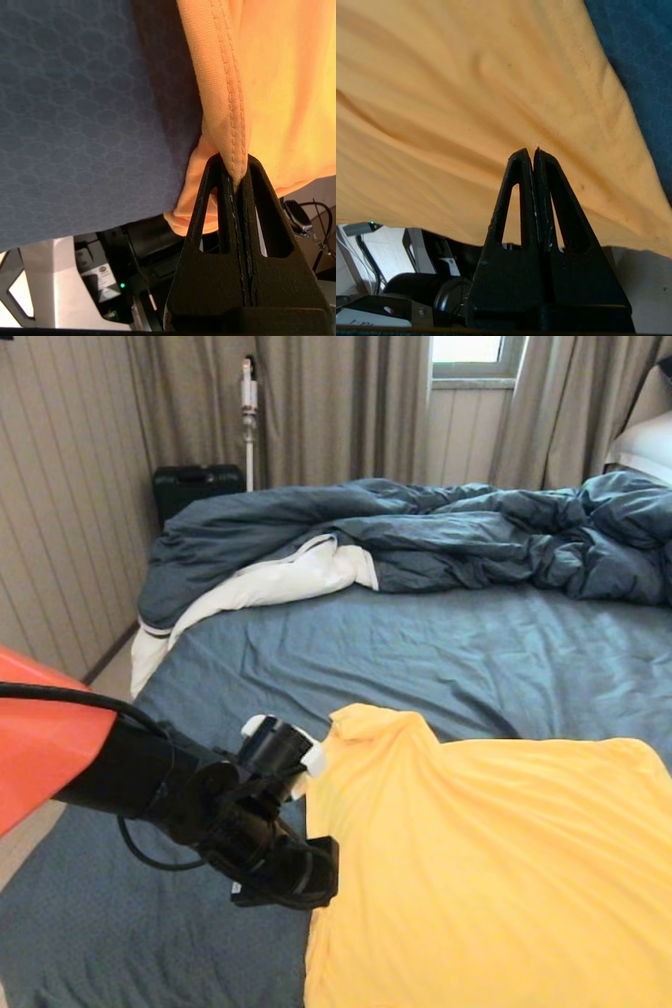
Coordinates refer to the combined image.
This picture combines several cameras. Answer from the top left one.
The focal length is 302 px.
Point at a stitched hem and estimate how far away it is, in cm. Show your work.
Location: (228, 93)
Opposite edges: (200, 96), (242, 88)
Apparent span = √((242 − 200)² + (96 − 88)²) = 43 px
True span ≈ 1.4 cm
Depth = focal length × true span / apparent span = 302 × 1.4 / 43 = 9.8 cm
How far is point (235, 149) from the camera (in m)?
0.105
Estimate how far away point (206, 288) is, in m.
0.077
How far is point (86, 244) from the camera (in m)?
0.548
